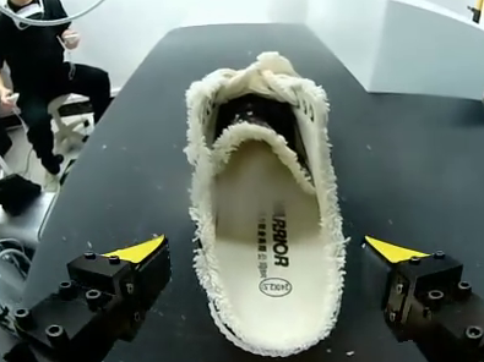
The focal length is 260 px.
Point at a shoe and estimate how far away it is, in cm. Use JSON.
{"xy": [264, 209], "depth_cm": 14.9}
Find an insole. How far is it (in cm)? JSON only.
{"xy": [275, 268], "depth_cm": 12.8}
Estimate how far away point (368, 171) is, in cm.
23.3
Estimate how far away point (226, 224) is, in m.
0.141
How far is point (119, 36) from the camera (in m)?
1.394
